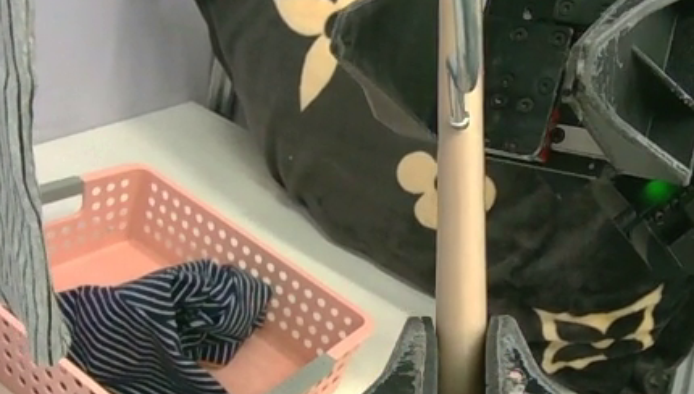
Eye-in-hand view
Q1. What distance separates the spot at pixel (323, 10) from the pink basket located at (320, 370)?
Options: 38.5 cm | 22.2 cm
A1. 38.5 cm

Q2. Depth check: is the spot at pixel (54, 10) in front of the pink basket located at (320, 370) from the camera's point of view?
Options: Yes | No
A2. No

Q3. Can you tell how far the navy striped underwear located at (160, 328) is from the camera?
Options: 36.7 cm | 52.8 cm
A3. 52.8 cm

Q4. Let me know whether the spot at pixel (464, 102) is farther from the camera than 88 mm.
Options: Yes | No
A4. Yes

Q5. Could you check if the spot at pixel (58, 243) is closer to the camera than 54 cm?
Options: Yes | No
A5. No

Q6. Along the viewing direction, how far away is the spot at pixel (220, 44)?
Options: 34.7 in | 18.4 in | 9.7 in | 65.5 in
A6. 34.7 in

